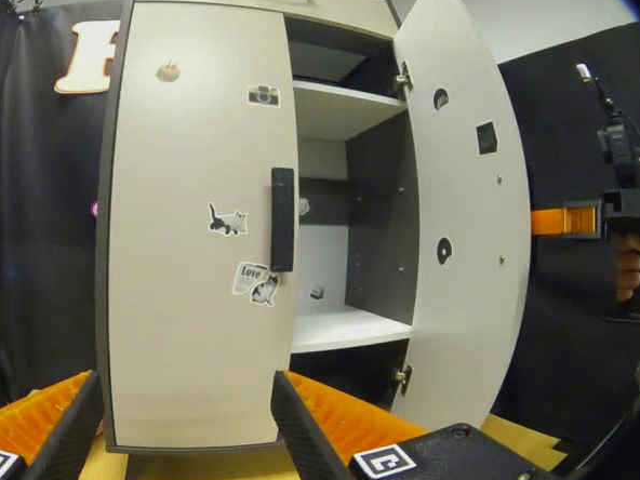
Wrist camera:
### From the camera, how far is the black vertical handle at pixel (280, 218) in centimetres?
42 centimetres

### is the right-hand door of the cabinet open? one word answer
yes

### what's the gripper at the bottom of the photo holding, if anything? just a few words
nothing, it's empty

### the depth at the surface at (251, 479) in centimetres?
51 centimetres

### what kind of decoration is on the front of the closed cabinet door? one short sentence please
it has a few stickers on it, including cats and a camera.

